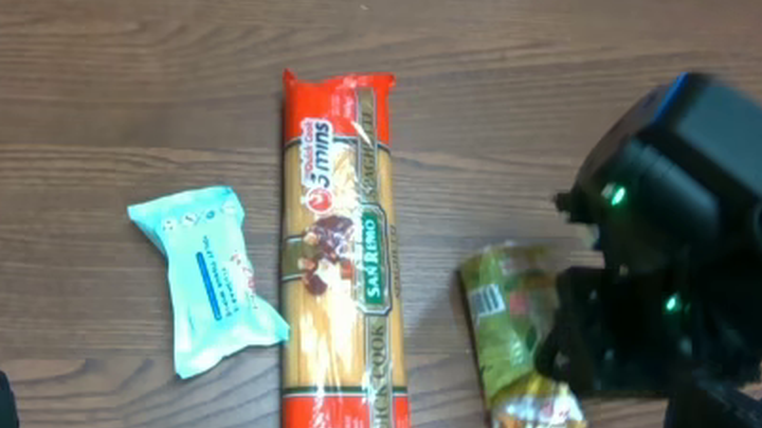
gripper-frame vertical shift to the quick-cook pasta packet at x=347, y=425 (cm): down: 23.2
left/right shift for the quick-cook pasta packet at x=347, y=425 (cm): right: 1.2
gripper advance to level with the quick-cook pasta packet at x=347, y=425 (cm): 21.0
